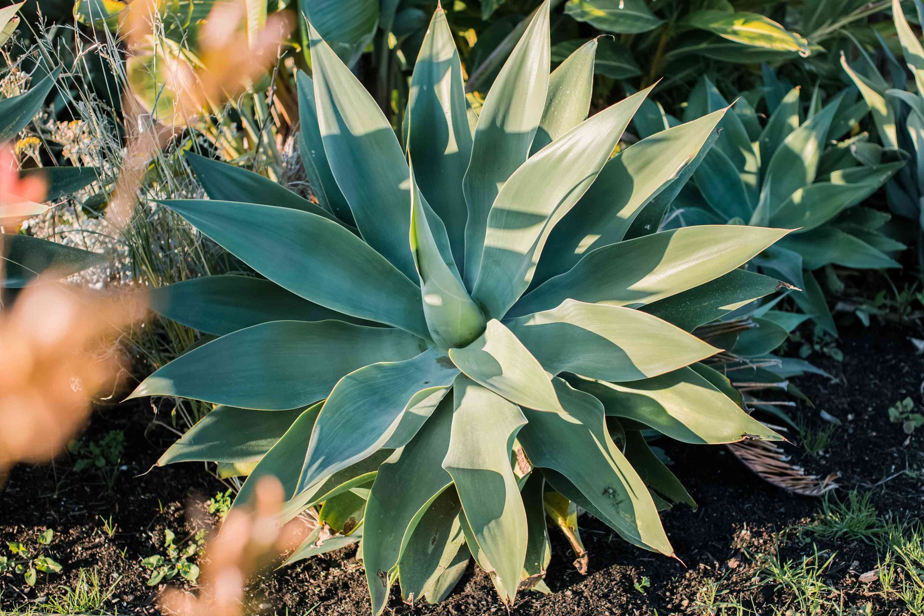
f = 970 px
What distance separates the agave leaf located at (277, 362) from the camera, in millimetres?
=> 1390 millimetres
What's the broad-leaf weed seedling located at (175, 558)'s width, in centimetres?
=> 9.5 centimetres
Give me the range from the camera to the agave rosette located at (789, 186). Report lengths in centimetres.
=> 211.1 centimetres
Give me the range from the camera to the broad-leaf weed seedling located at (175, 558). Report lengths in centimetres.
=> 159.9 centimetres
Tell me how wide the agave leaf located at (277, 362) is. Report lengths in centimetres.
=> 12.4 centimetres
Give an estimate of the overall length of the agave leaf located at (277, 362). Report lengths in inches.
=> 16.9 inches
